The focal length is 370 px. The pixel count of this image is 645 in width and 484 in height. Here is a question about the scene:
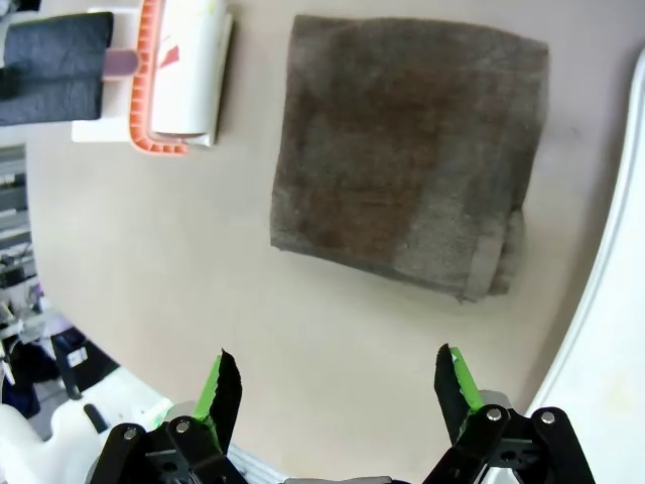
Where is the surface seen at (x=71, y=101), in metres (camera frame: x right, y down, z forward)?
(-0.181, -0.106, 0.207)

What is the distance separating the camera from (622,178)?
0.142m

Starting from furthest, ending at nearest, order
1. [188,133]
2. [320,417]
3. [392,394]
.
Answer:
[320,417], [392,394], [188,133]

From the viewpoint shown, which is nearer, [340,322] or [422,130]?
[422,130]

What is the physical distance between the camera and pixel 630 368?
177mm

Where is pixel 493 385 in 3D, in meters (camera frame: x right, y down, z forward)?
(0.121, 0.097, 0.230)

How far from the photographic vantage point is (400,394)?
26.6cm

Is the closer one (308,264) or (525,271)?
(525,271)

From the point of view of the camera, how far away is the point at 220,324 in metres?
0.335

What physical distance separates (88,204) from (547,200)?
0.480 meters

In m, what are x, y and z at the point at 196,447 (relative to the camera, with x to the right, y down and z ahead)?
(-0.034, 0.053, 0.085)

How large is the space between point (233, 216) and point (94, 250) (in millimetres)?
257

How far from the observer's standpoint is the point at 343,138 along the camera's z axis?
228mm

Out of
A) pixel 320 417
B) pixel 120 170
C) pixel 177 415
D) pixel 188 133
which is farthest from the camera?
pixel 120 170

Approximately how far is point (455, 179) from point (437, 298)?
81 millimetres

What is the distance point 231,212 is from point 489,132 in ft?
0.667

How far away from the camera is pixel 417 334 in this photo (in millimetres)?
248

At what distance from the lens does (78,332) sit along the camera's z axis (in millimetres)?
1671

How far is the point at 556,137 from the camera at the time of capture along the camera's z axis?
177 millimetres

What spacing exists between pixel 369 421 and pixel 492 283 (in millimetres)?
161

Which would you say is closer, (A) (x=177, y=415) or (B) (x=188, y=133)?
(A) (x=177, y=415)

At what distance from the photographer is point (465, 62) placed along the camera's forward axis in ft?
0.585

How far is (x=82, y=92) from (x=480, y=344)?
1.085 feet
